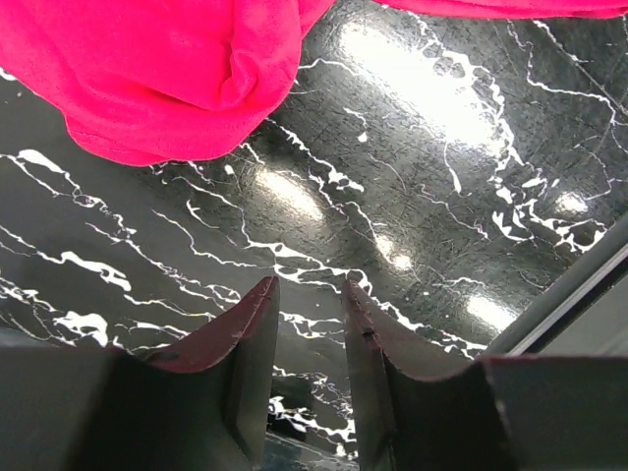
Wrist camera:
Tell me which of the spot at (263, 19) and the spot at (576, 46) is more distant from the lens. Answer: The spot at (576, 46).
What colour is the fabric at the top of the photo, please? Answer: The fabric is a bright pinkish red.
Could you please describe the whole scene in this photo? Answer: The photo looks down on a shiny, veined surface that resembles marble, with bright light reflections on it. Some smooth fabric lies along the top, and two gripper fingers reach in from the bottom. A straight edge or rail runs diagonally at the lower right.
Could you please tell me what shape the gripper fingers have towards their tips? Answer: The gripper fingers taper to narrow, pointed tips.
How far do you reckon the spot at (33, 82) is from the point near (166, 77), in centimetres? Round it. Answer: 7 cm.
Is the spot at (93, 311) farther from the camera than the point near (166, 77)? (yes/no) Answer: Yes.
